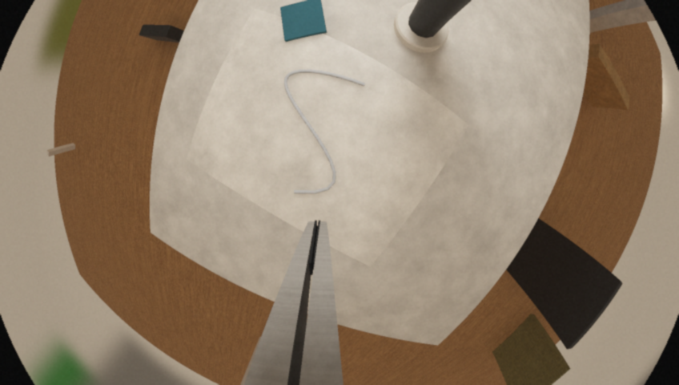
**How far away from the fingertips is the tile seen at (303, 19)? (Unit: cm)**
The gap is 34.8 centimeters.

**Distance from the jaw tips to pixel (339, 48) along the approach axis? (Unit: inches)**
Something like 11.5 inches.

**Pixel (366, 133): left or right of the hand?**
The answer is right.

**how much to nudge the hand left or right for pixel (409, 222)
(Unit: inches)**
Roughly 5.4 inches to the right for pixel (409, 222).

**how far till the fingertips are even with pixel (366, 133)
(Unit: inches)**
10.2 inches or so.

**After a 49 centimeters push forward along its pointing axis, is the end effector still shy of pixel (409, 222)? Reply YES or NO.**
NO.

